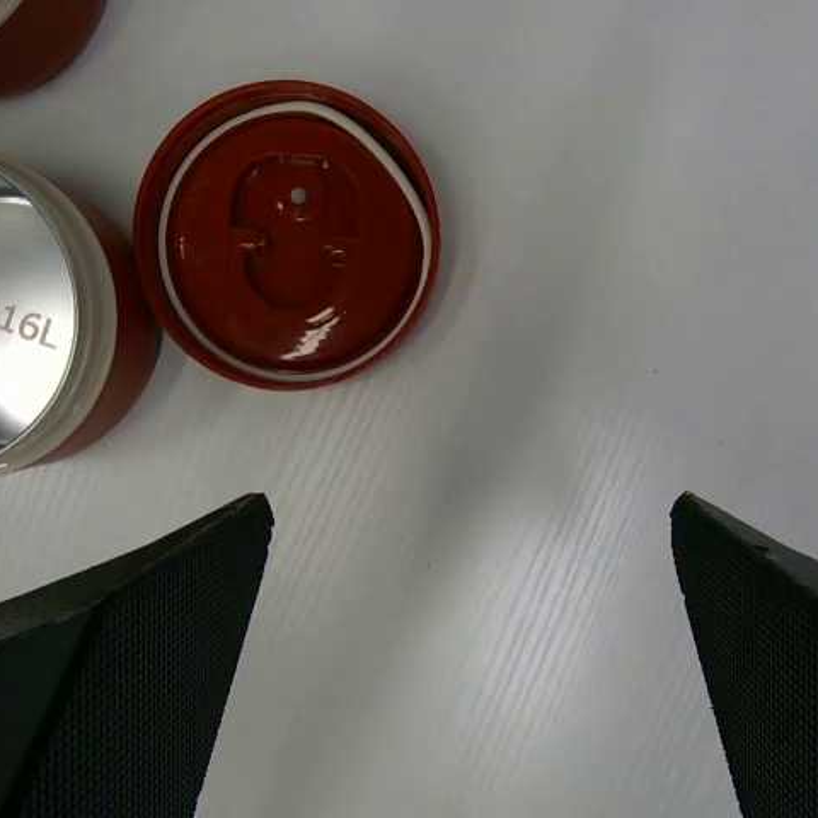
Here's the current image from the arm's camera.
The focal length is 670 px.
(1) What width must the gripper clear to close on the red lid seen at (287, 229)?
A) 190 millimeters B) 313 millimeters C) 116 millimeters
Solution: C
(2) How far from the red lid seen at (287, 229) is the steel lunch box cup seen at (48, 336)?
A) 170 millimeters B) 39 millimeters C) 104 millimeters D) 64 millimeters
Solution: C
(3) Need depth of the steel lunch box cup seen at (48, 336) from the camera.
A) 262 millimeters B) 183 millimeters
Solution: A
